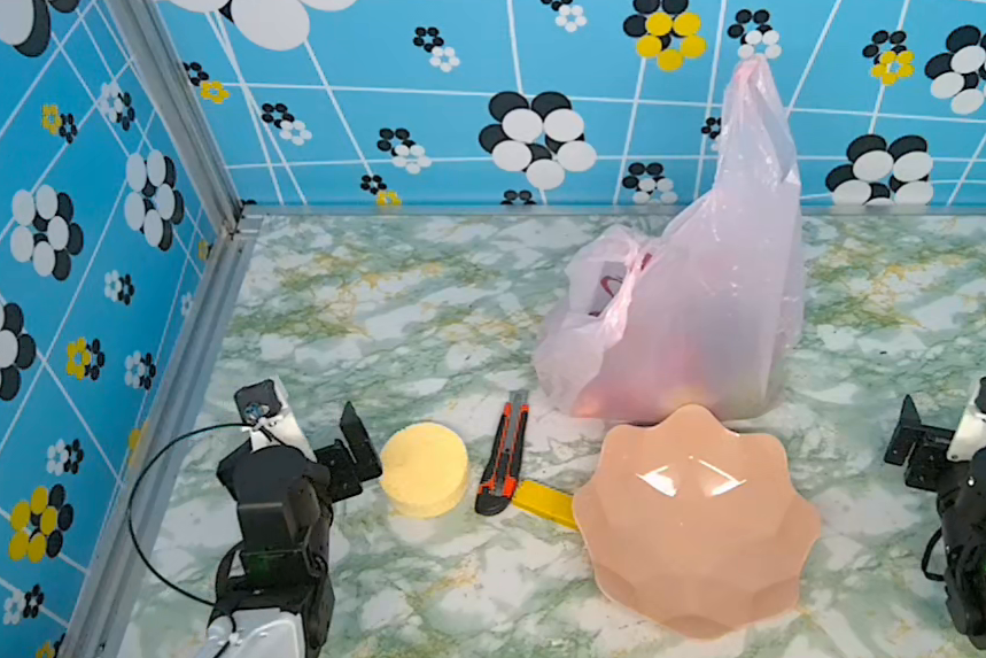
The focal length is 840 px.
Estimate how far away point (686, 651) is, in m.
0.842
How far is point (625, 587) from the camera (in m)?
0.858
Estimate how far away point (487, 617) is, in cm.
87.0
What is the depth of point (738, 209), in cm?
87.0
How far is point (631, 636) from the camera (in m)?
0.853
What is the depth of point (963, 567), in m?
0.738
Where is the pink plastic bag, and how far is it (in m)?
(693, 312), 0.901 m
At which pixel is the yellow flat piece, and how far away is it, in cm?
(538, 500), 93.8 cm
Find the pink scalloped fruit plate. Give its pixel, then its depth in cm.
(691, 523), 92.7 cm
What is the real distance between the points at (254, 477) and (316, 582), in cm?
10.1
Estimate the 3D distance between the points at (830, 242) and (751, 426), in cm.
33.4
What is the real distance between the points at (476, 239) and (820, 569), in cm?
62.4
